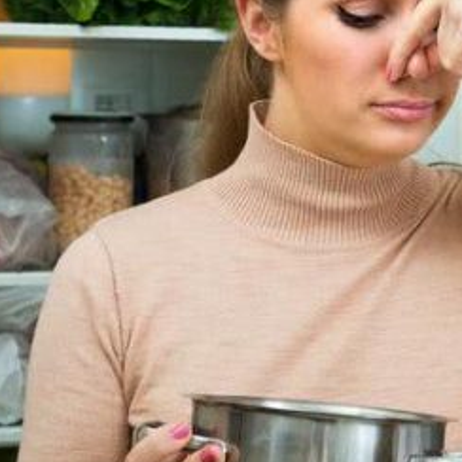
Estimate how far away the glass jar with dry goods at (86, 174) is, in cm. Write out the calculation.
Endpoints: (60, 114), (60, 251)
Real size ≈ 16.9 cm
Apparent size = 251 - 114 = 137 px
Focal length ≈ 1740 px
Depth = focal length × real size / apparent size = 1740 × 16.9 / 137 = 214.6 cm
